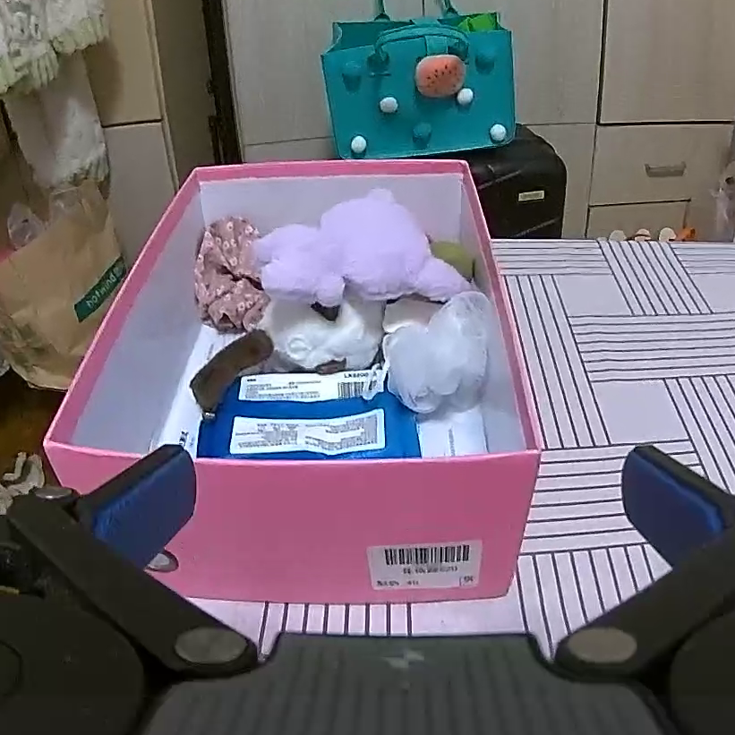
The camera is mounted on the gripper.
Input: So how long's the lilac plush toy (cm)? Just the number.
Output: 10.1
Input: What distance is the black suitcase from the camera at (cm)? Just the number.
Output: 107.2
